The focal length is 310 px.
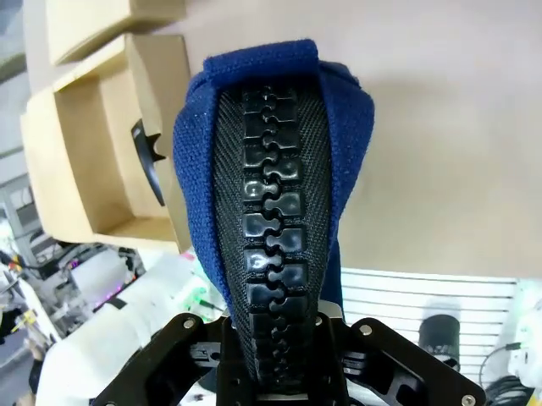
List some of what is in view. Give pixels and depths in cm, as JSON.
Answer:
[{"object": "pouch", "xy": [271, 169], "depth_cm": 6.7}]

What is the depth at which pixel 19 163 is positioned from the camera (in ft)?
7.833

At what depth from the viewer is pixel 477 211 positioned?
0.832ft

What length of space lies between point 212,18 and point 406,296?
502mm

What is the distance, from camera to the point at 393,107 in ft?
0.834

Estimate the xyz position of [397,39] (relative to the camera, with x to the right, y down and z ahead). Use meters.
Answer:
(0.112, -0.150, 0.226)

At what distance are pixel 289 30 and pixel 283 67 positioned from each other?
238 millimetres

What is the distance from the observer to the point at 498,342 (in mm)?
422

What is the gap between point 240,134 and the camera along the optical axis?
0.069 meters

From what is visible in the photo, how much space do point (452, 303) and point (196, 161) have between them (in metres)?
0.524

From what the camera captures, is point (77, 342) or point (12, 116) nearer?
point (77, 342)

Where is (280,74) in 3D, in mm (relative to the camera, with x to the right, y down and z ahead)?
(3, -34, 71)

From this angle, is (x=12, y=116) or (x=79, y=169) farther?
(x=12, y=116)

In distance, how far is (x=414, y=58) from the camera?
0.227 metres

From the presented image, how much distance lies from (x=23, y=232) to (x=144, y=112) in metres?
1.877

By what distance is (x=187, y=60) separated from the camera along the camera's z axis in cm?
32.3

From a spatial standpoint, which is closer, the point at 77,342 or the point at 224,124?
the point at 224,124

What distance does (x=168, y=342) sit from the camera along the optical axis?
0.311 ft
